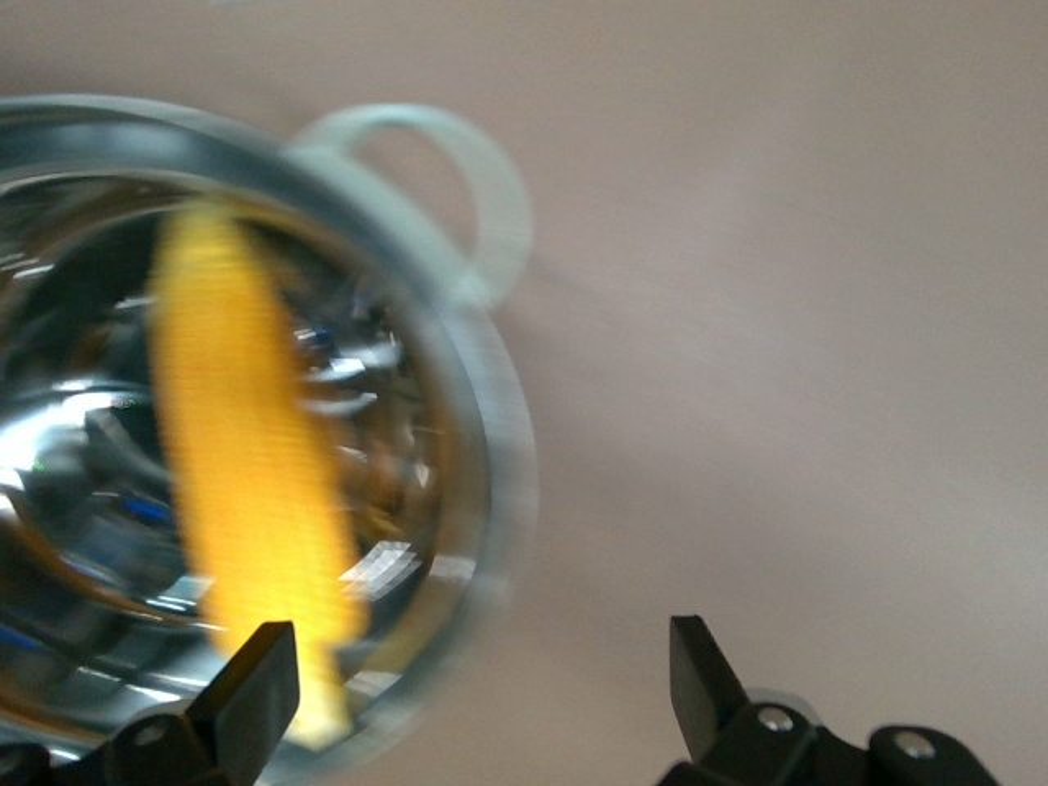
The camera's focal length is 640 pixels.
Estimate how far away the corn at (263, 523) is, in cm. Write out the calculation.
True size ~ 24.2 cm
Edges: (199, 200), (308, 745)
Apparent size = sqrt((308 - 199)**2 + (745 - 200)**2) = 556 px
Depth = focal length * true size / apparent size = 640 * 24.2 / 556 = 27.9 cm
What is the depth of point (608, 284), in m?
0.333
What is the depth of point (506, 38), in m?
0.301
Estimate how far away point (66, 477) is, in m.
0.308
